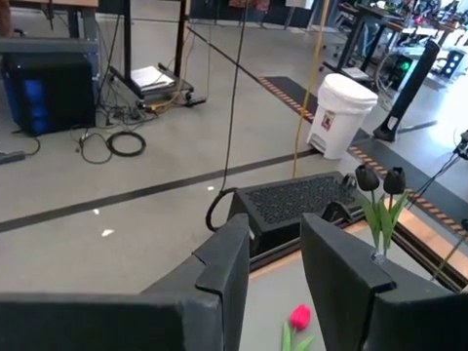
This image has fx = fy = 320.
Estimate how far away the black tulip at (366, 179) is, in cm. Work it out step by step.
True size ≈ 4.8 cm
Edges: (360, 165), (372, 191)
Apparent size = sqrt((372 - 360)^2 + (191 - 165)^2) = 29 px
Distance = focal length * true size / apparent size = 320 * 4.8 / 29 = 53.0 cm
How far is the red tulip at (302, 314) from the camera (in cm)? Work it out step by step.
True size ≈ 4.3 cm
Edges: (294, 327), (307, 307)
Apparent size = sqrt((307 - 294)^2 + (327 - 307)^2) = 24 px
Distance = focal length * true size / apparent size = 320 * 4.3 / 24 = 57.3 cm
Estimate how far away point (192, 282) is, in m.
0.06
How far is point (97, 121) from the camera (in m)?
2.39
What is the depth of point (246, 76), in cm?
373.4
